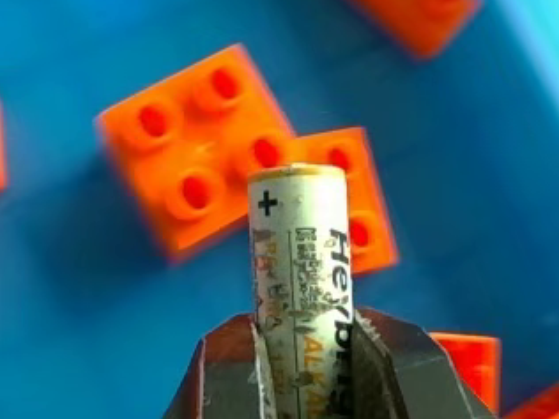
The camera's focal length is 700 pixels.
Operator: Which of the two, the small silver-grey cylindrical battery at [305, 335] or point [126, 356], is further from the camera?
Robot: point [126, 356]
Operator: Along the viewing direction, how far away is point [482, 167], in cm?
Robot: 16.3 centimetres
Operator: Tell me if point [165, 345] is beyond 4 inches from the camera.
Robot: yep
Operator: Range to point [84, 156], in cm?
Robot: 14.4 centimetres
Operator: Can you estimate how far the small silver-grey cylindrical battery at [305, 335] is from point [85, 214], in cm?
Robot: 6.6 centimetres
